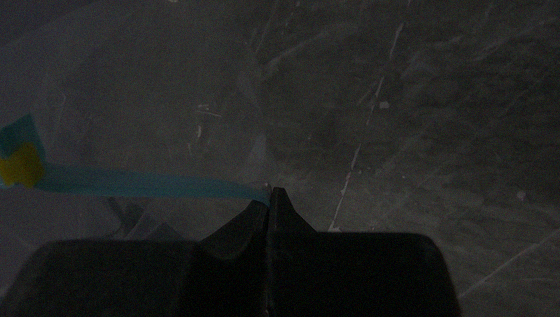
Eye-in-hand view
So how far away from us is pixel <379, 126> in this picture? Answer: Roughly 23.9 cm from the viewpoint.
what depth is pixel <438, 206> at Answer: I'd estimate 21.9 cm.
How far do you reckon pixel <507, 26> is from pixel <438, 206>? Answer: approx 13.1 cm
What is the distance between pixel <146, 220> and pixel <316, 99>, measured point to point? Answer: It comes to 35.5 cm.
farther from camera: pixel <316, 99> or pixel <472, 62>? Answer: The farther one is pixel <316, 99>.
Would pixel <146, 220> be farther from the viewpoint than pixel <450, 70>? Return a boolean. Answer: True
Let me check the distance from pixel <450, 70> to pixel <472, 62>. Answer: Roughly 1.4 cm in a straight line.
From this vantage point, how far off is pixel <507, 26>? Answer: About 18.5 cm.
